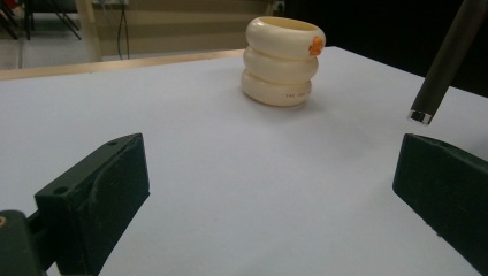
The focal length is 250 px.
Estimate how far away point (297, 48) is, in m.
0.290
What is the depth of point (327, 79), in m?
0.454
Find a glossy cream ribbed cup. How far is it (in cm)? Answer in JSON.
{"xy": [286, 40], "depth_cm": 28.7}
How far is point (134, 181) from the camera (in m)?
0.079
